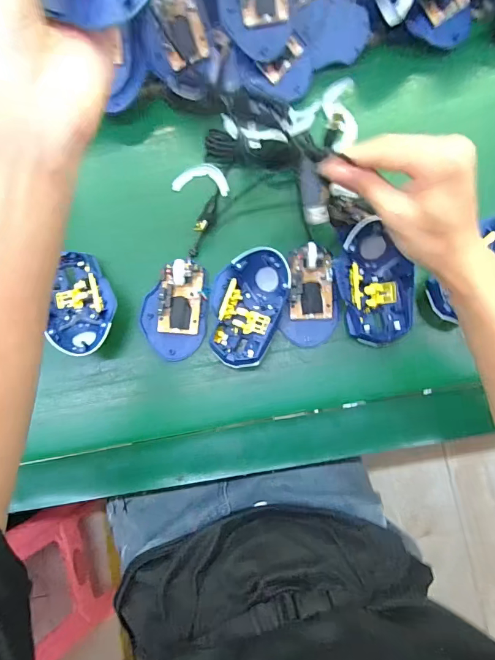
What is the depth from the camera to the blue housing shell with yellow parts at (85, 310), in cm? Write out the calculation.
Edges: (92, 256), (74, 356)
Real span across the line of sight ≈ 11.2 cm
Span in pixels = √((92 - 74)² + (356 - 256)²) = 102 px
Focal length ≈ 390 px
Depth = focal length · real span / span in pixels = 390 · 11.2 / 102 = 42.8 cm
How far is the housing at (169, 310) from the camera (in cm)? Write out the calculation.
Edges: (179, 258), (172, 362)
Real span across the line of sight ≈ 11.3 cm
Span in pixels = √((179 - 172)² + (362 - 258)²) = 104 px
Depth = focal length · real span / span in pixels = 390 · 11.3 / 104 = 42.4 cm
